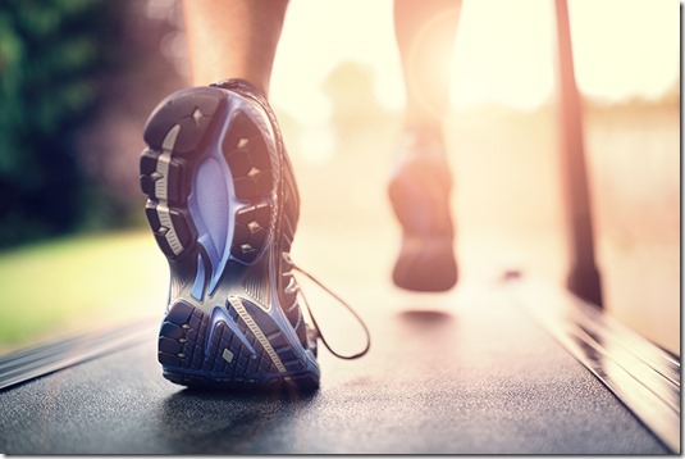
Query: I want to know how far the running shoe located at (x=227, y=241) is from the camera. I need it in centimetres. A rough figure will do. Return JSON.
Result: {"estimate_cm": 59}
